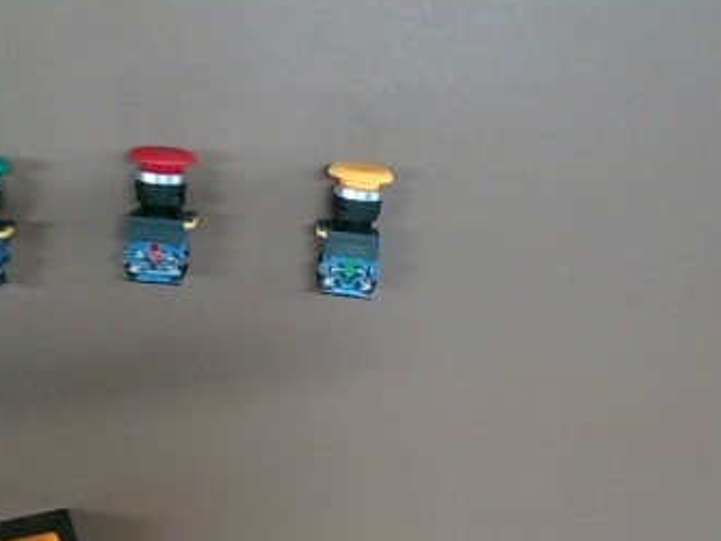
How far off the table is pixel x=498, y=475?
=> 0.0 inches.
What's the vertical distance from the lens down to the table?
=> 20.3 inches.
